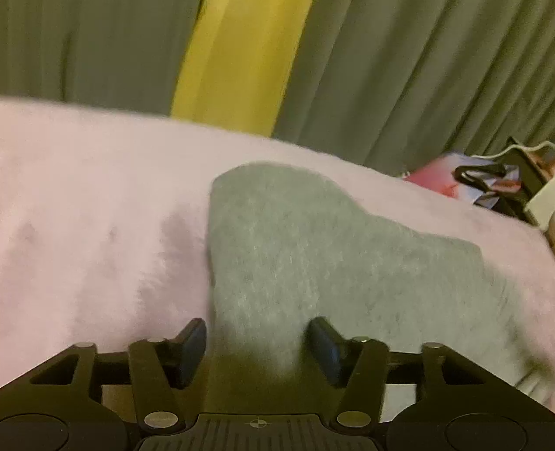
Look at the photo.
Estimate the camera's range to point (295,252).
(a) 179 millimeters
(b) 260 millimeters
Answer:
(a)
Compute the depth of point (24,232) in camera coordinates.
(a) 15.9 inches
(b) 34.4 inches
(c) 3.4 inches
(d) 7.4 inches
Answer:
(d)
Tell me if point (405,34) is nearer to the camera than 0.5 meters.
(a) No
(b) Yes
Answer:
(a)
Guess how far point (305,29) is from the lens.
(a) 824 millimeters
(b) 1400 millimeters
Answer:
(a)
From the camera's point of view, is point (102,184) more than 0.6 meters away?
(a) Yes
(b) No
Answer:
(b)
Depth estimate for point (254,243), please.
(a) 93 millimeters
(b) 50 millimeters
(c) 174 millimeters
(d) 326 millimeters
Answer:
(c)
